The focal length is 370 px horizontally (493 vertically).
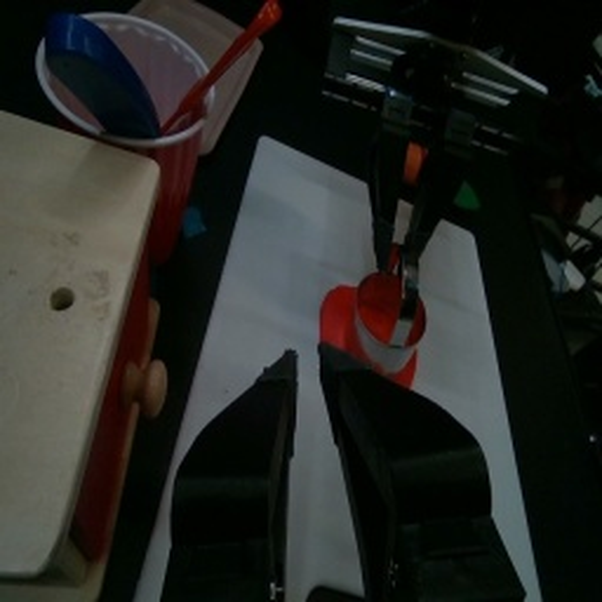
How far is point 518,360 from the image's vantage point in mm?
375

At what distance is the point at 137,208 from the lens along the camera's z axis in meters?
0.186

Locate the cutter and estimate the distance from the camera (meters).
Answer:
[393, 325], 0.286 meters

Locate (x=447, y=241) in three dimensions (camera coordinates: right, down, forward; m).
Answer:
(0.172, -0.053, 0.428)

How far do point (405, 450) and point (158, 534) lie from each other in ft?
0.630

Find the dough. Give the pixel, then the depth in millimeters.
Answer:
[353,313], 300 millimeters

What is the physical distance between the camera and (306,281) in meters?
0.333

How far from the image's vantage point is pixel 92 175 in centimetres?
18.6

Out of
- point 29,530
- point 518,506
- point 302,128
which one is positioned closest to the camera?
point 29,530

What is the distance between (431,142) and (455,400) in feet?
0.551

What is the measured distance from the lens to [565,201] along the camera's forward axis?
1409mm

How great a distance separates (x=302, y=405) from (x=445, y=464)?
0.210 metres

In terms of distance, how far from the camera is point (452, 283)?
0.396 meters

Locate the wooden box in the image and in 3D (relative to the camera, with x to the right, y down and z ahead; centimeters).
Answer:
[67,283], at (-10.1, -0.6, 15.7)

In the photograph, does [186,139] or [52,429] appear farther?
[186,139]

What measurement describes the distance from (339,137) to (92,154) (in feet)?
1.048

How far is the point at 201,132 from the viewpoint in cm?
23.9

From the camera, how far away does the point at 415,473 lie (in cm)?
7.1

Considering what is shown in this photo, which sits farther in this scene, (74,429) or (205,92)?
(205,92)

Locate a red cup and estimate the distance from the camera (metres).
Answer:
(175, 184), 0.243 metres

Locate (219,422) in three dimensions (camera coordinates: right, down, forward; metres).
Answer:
(-0.020, 0.022, 0.090)
